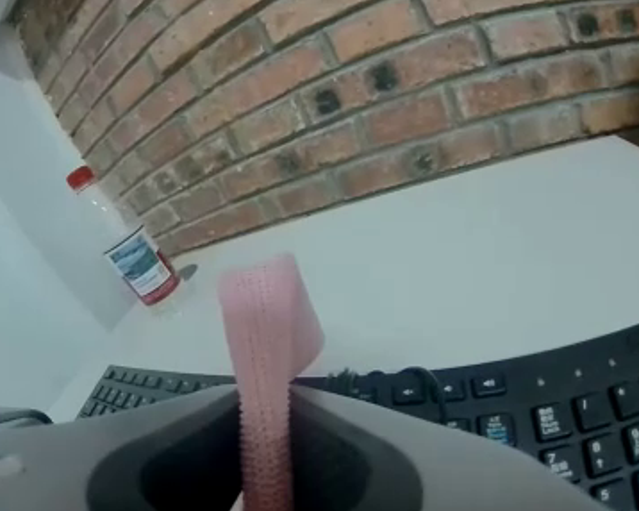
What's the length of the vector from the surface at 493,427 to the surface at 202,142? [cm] 46.7 cm.
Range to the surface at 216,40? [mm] 297 mm.
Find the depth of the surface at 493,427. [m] 0.097 m.
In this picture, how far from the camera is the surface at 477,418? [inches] 4.1 in.
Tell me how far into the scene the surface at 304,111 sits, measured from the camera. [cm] 34.5 cm.
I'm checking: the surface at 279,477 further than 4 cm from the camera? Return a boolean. True
